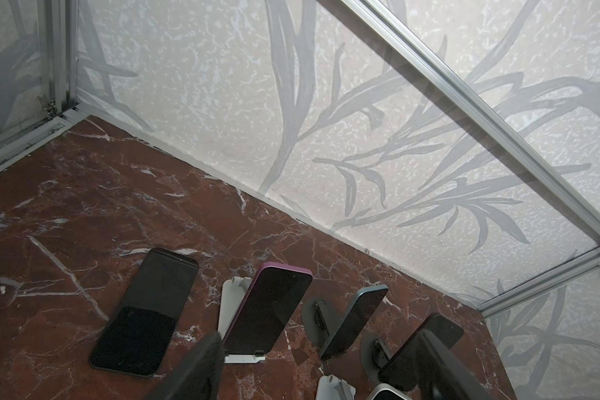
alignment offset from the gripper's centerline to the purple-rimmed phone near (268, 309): left: 0.061 m, down: 0.170 m
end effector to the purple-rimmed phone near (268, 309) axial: 0.170 m
